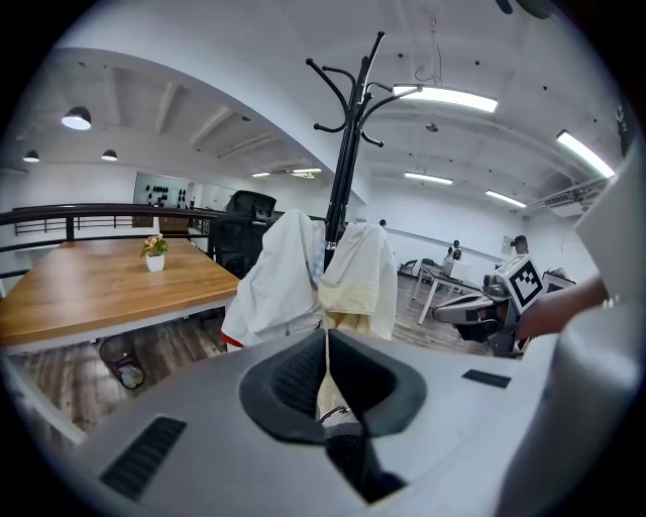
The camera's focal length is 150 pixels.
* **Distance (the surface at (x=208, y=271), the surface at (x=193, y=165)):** 6.32m.
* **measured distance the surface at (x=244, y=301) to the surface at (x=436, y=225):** 5.38m.
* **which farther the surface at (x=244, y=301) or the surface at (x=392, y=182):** The surface at (x=392, y=182).
